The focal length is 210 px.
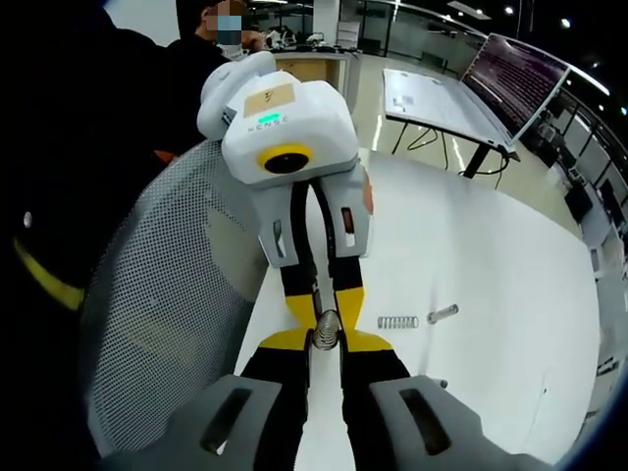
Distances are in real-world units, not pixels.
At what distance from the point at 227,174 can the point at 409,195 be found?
12.04 inches

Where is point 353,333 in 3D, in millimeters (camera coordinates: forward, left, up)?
(104, -17, -51)

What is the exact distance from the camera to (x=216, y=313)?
22.8 cm

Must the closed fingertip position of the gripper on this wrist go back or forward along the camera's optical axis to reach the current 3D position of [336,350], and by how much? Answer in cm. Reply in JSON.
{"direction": "forward", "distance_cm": 10.0}

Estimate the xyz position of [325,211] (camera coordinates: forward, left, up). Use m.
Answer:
(0.149, -0.003, 0.020)

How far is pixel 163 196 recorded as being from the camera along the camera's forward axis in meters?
0.16

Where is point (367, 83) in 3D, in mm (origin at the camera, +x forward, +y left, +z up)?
(2649, -748, 2554)

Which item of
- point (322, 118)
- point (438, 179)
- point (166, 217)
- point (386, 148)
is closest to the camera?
point (322, 118)

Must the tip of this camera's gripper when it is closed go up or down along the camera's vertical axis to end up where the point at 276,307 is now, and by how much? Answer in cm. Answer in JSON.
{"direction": "down", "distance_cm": 2.6}

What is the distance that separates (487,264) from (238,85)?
1.351 ft

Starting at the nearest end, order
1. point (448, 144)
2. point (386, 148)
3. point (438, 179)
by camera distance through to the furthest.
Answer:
point (438, 179), point (386, 148), point (448, 144)

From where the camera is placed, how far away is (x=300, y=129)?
0.257 feet

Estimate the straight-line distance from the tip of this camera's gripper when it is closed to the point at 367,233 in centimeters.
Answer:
7.3

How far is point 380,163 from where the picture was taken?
0.40 metres

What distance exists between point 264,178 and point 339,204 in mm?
53

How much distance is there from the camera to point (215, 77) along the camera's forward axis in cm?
7.6

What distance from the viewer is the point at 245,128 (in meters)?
0.08

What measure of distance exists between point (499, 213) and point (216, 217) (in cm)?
54.8

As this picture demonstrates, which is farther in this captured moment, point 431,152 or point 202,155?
point 431,152

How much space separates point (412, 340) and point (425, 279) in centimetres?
9.2

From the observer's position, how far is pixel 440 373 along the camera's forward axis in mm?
200

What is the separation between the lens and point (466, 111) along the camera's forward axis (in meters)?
0.29

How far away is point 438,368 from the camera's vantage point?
0.20m

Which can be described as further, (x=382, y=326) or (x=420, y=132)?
(x=420, y=132)

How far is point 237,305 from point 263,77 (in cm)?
26.7

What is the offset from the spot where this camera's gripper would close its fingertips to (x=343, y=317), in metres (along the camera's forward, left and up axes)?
(0.020, -0.012, 0.004)
